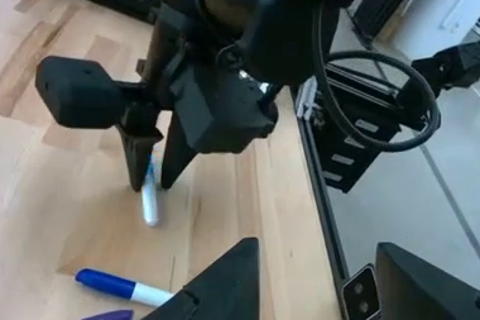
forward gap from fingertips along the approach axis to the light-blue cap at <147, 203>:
21.9 cm.
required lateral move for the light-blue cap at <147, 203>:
Left.
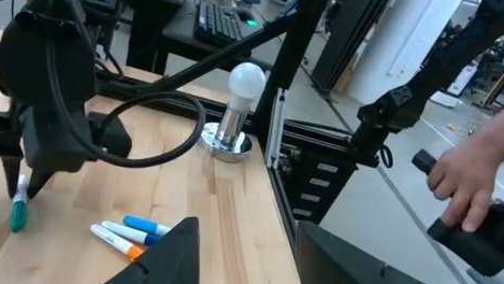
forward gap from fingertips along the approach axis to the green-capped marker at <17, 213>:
20.9 cm.
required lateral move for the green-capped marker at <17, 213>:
Left.
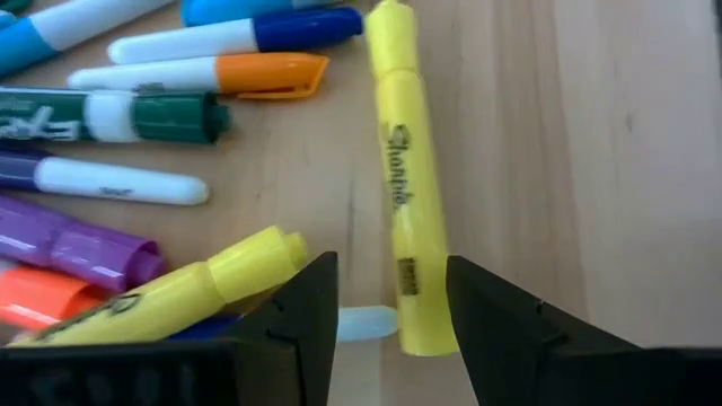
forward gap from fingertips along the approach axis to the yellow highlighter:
1.5 cm.
